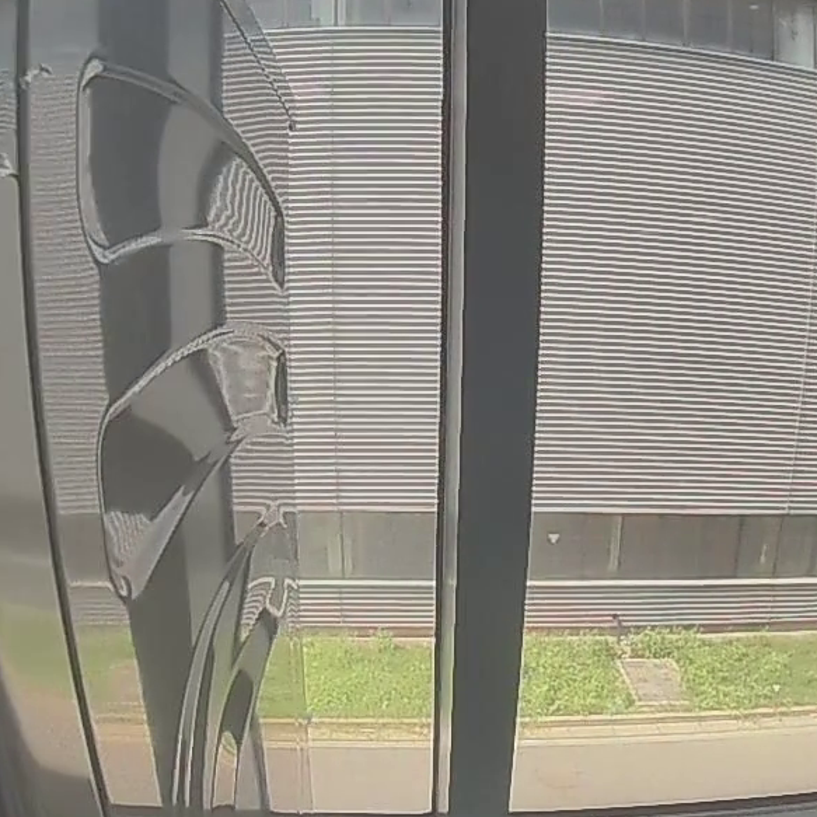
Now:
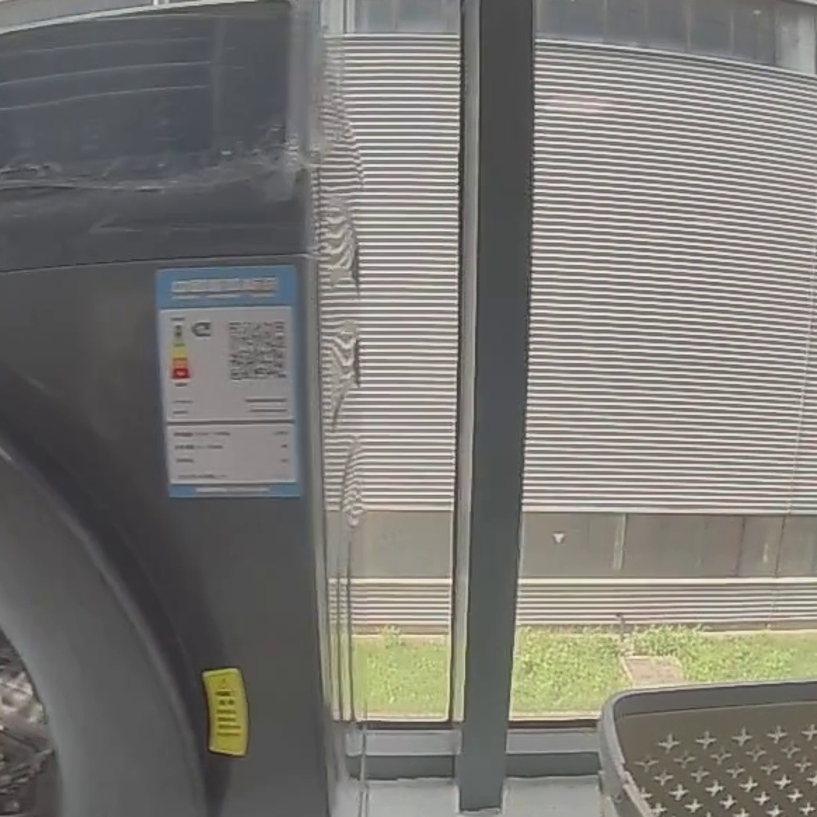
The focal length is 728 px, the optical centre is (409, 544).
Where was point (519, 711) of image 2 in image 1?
[518, 801]
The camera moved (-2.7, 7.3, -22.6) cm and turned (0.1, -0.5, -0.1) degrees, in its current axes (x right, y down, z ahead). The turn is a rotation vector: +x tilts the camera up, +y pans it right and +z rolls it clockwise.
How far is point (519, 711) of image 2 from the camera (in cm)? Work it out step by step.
In image 1: (518, 801)
Lens distortion: too large to triangulate
Depth ~ 115.1 cm
